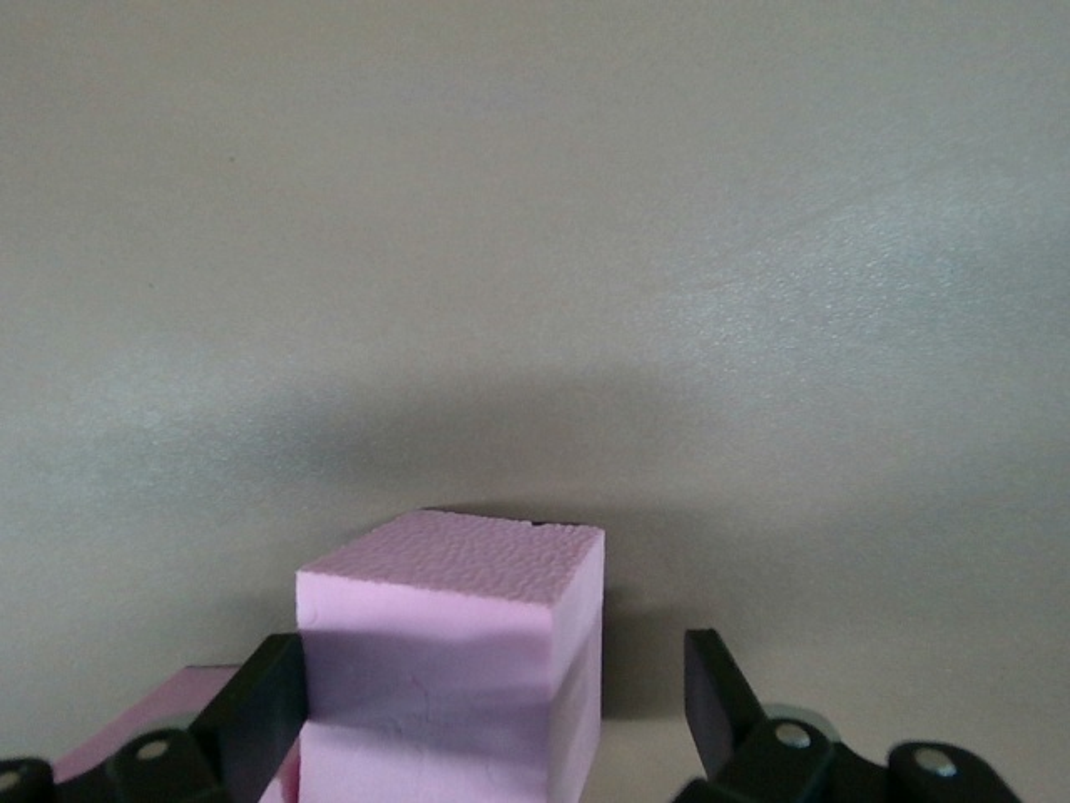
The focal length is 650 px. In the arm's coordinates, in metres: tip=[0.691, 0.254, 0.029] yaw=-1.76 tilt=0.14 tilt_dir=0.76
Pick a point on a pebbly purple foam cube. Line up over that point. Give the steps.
Pebbly purple foam cube: pixel (452, 626)
Where the gripper would land: (496, 639)
Error right in the picture ≈ -0.004 m
Error up in the picture ≈ 0.014 m
Picture right, in the arm's axes = (cos(yaw), sin(yaw)) = (cos(-1.76), sin(-1.76)) = (-0.188, -0.982)
Picture up, in the arm's axes = (-sin(yaw), cos(yaw)) = (0.982, -0.188)
Move = error right · picture right + error up · picture up = -0.004 · (-0.188, -0.982) + 0.014 · (0.982, -0.188) = (0.014, 0.001) m
Goal = tip + move = (0.691, 0.254) + (0.014, 0.001) = (0.705, 0.255) m
Distance to move = √(0.014² + 0.001²) = 0.014 m
Lined up before moving (within 0.02 m)? 0.014 < 0.02, so yes
